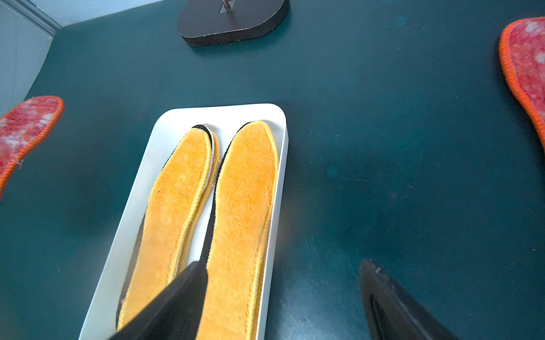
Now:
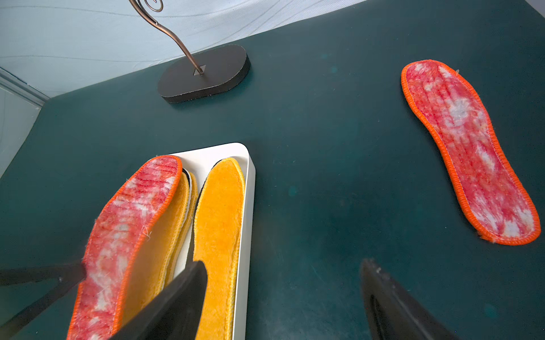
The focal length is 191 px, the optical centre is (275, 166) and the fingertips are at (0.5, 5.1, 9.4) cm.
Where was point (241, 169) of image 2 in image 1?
[274, 137]
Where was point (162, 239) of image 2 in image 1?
[180, 205]
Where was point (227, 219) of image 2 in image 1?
[255, 195]
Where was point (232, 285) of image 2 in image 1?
[256, 270]
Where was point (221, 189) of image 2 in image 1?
[248, 157]
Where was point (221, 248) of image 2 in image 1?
[246, 227]
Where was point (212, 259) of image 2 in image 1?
[235, 237]
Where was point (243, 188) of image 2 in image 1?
[275, 161]
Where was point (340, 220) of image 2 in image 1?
[389, 215]
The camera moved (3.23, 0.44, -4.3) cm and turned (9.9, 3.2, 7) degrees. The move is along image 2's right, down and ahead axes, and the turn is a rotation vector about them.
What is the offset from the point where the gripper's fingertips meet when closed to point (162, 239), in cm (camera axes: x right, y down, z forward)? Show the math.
Match in image 1: (180, 205)
Lens distortion: small, but non-square pixels can throw off triangulation
Depth ~ 24.6 cm
Right of the camera ~ -14.5 cm
Down from the camera ~ 8.8 cm
From the fingertips = (right, down, depth) - fingertips = (-14.5, 8.8, 24.6) - (0.5, 5.1, 9.4) = (-15.0, 3.7, 15.2) cm
Would closing now pinch that exact spot? no
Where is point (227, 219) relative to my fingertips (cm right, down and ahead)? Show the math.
Match in image 1: (255, 195)
Lens distortion: small
With the camera's turn undone = (255, 195) rotated by (-9.9, -3.2, -7) degrees = (249, 233)
Shift in x = 249 - 227 = 22 px
Pixels from centre = 249 - 275 = -26 px
Depth = (focal length * move right - pixels from centre * move ahead) / shift = (191 * 3.23 - (-26) * (-4.3)) / 22 = (616.93 - 111.8) / 22 = 505.13 / 22 = 23.0 cm
Right of the camera ~ -5.7 cm
Down from the camera ~ 5.9 cm
From the fingertips = (right, down, depth) - fingertips = (-5.7, 5.9, 23.0) - (0.5, 5.1, 9.4) = (-6.2, 0.8, 13.6) cm
Would closing now pinch that exact spot? no
